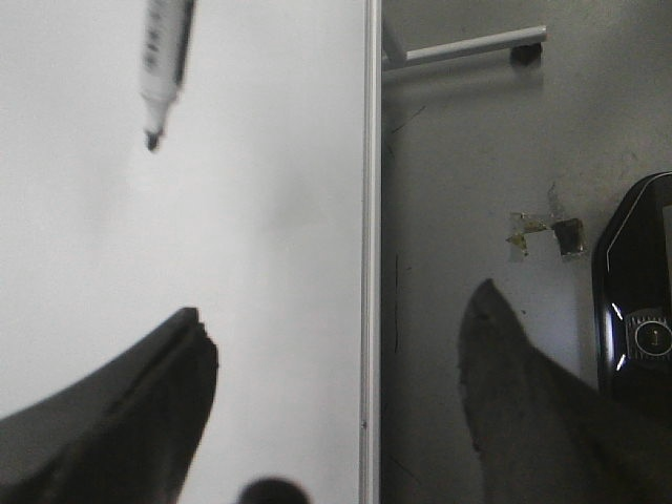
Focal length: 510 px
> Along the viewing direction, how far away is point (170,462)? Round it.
Its depth is about 4 inches.
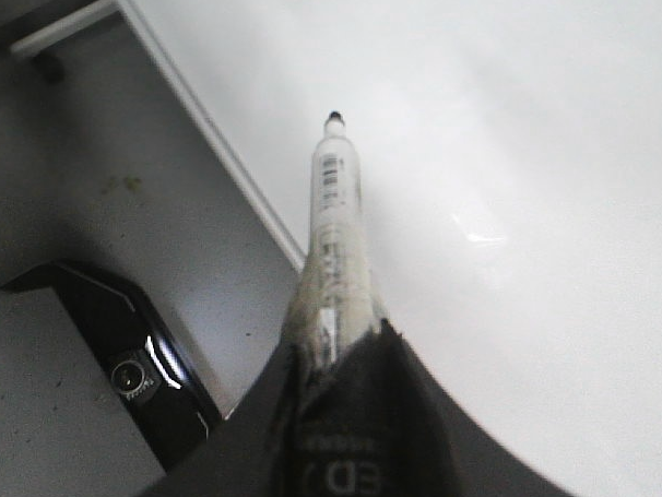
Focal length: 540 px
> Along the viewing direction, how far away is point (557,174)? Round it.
Its depth is about 11 inches.
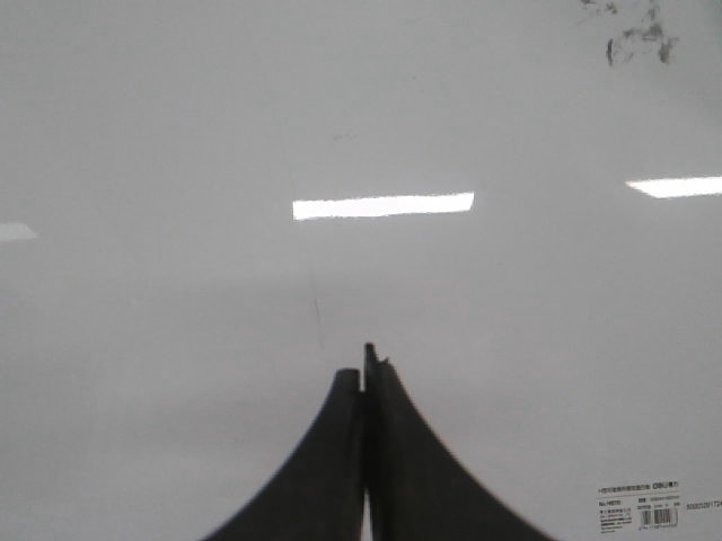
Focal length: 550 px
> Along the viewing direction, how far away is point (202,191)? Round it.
Its depth is about 12 inches.
